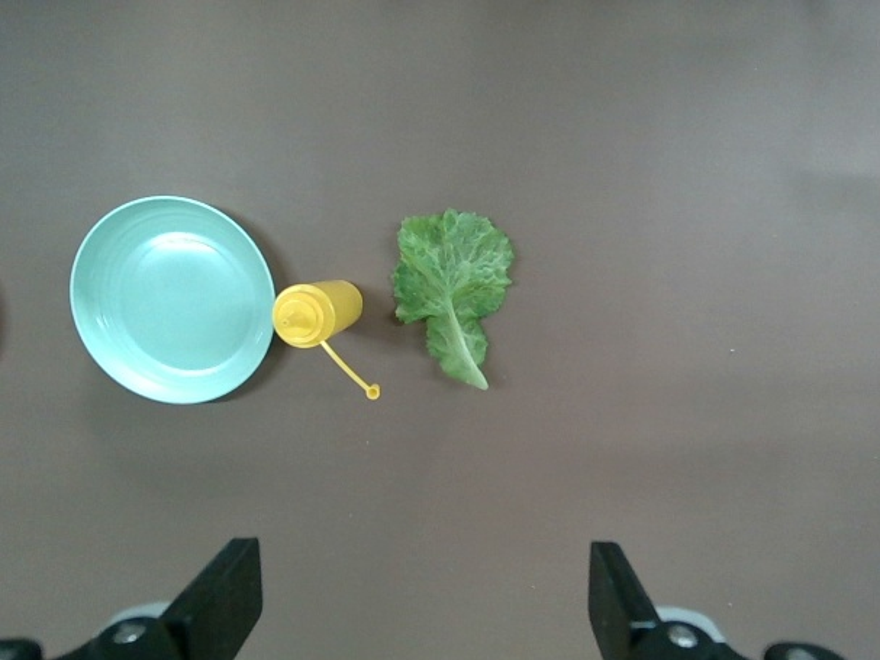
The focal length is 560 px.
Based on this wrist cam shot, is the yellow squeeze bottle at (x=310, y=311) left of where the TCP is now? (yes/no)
yes
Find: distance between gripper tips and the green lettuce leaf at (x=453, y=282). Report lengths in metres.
0.387 metres
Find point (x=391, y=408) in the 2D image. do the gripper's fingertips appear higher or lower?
lower
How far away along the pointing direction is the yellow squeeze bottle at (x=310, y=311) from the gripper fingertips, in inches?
9.9 inches
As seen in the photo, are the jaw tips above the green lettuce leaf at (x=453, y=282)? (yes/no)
no
